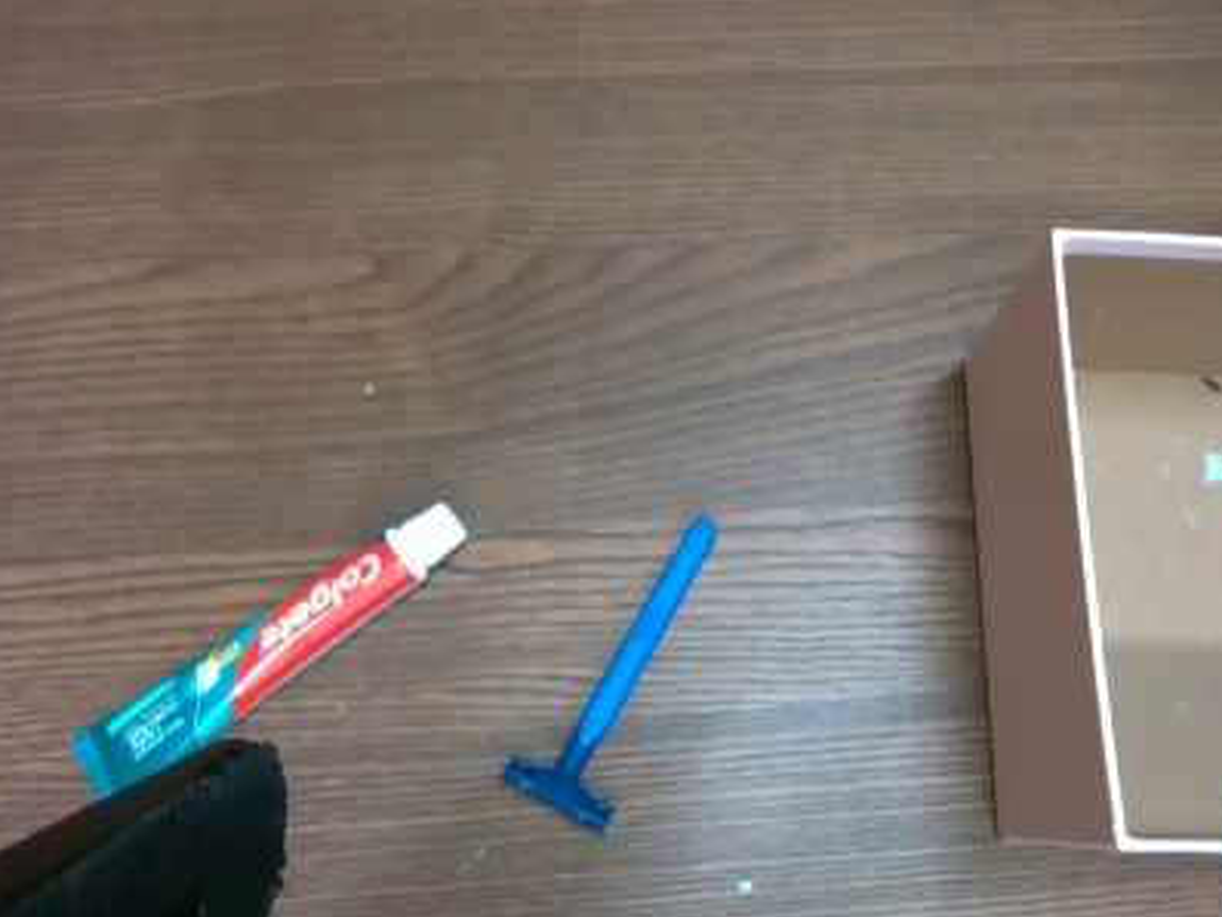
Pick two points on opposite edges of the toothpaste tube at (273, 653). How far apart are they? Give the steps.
Real size ≈ 14.7 cm
Edge pixels: (87, 775), (463, 529)
Size in the image = √((463 - 87)² + (775 - 529)²) = 449 px
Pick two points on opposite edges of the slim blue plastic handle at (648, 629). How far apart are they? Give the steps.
Real size ≈ 10.2 cm
Edge pixels: (566, 775), (711, 521)
Size in the image = √((711 - 566)² + (775 - 521)²) = 292 px
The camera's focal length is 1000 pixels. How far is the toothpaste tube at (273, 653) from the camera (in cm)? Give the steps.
Distance = focal length × real size / size in the image = 1000 × 14.7 / 449 = 32.7 cm
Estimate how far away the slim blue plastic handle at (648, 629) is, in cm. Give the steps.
Distance = focal length × real size / size in the image = 1000 × 10.2 / 292 = 34.9 cm
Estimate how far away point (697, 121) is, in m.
0.45
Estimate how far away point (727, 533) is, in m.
0.38
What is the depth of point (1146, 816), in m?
0.36
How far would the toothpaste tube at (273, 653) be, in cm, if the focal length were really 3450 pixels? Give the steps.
Distance = focal length × real size / size in the image = 3450 × 14.7 / 449 = 113.0 cm
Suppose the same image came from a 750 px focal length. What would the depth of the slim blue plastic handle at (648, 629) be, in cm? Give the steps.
Distance = focal length × real size / size in the image = 750 × 10.2 / 292 = 26.2 cm
